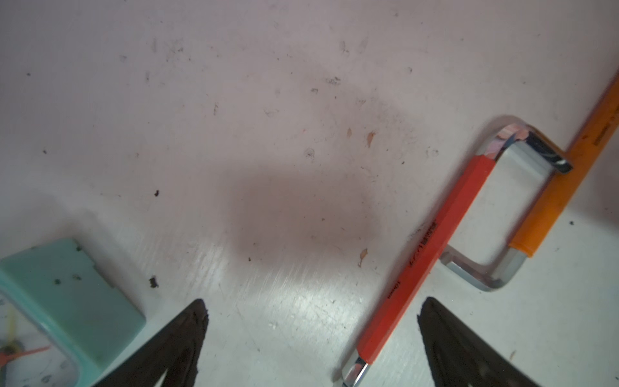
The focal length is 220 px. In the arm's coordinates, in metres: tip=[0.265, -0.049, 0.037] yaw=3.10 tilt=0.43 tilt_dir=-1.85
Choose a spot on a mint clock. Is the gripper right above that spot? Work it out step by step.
Mint clock: at (69, 321)
Where the gripper would land: (303, 281)
Gap right in the picture ~ -0.100 m
Gap up in the picture ~ 0.000 m
Picture right, in the arm's axes = (cos(yaw), sin(yaw)) = (cos(3.10), sin(3.10)) = (-0.999, 0.042)
Picture up, in the arm's axes = (-sin(yaw), cos(yaw)) = (-0.042, -0.999)
Move = gap right * picture right + gap up * picture up = -0.100 * (-0.999, 0.042) + 0.000 * (-0.042, -0.999) = (0.100, -0.004) m
Goal = tip + move = (0.265, -0.049) + (0.100, -0.004) = (0.365, -0.053) m
Distance to move = sqrt(0.100**2 + (-0.004)**2) = 0.100 m
Lined up (within 0.02 m)? 0.100 >= 0.02, so no
